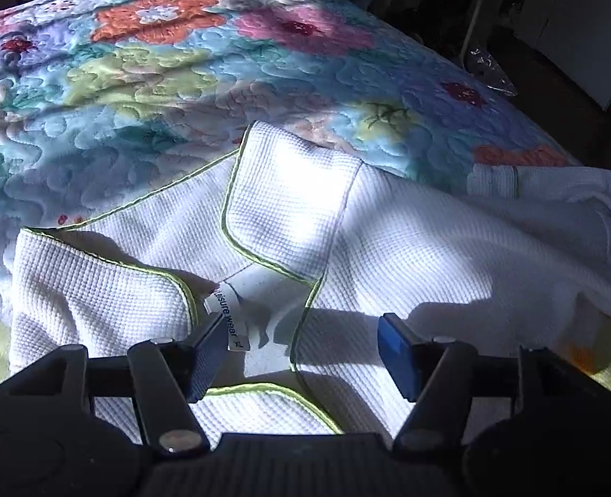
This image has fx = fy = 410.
Q1. Quick one: depth of the white garment at (403, 260) (m)?
A1. 0.192 m

Q2. Looking at this photo, is pixel (426, 99) or the floral quilt at (84, 95) farther from where the picture was taken?
A2. pixel (426, 99)

Q3. Estimate depth: pixel (386, 392). In m, please.
A3. 0.178 m

Q4. What's the depth of pixel (566, 129) in this frame (m)?
A4. 1.674 m

Q5. Please tell me whether pixel (401, 125) or pixel (370, 394) is farther from the camera.
A5. pixel (401, 125)

Q6. Check which of pixel (140, 285) and pixel (544, 58) is farther from the camera.
A6. pixel (544, 58)

